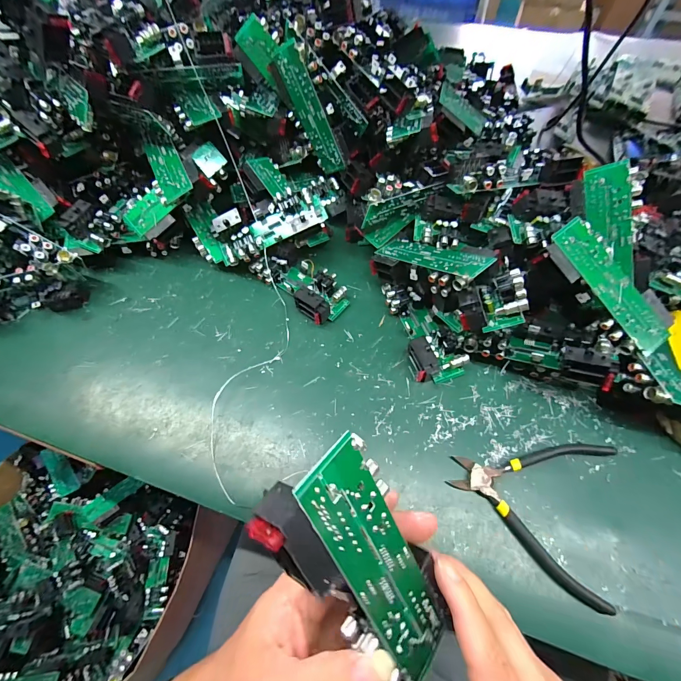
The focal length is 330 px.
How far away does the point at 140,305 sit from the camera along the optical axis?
1.388 feet

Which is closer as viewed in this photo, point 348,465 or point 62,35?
point 348,465

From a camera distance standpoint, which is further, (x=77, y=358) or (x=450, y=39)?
(x=450, y=39)

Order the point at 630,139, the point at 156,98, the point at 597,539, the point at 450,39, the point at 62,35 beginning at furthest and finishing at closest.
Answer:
the point at 450,39, the point at 630,139, the point at 156,98, the point at 62,35, the point at 597,539

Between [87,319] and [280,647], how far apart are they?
42.1cm

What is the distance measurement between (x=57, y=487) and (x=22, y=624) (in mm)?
223

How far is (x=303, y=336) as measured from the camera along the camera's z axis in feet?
1.300

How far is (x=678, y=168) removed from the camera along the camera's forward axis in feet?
1.600

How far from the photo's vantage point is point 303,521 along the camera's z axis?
0.421 feet

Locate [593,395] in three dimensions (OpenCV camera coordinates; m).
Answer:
(0.271, 0.059, 0.354)

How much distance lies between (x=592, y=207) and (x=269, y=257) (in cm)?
37.0

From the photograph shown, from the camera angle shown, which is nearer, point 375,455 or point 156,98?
point 375,455

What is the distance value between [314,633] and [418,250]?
35.0 centimetres

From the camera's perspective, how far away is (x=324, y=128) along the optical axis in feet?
1.411

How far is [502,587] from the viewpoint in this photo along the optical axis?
271 mm

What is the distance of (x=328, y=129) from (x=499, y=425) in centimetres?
41.2

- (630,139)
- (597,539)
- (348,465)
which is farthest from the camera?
(630,139)

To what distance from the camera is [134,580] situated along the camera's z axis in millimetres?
617

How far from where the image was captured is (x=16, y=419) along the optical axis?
350 millimetres

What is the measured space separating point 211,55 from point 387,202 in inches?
10.05

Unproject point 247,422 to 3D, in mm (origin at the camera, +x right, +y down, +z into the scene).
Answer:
(-97, 86, 347)

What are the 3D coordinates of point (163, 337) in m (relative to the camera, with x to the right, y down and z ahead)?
(-0.214, -0.004, 0.399)

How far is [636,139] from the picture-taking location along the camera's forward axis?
1.859 feet
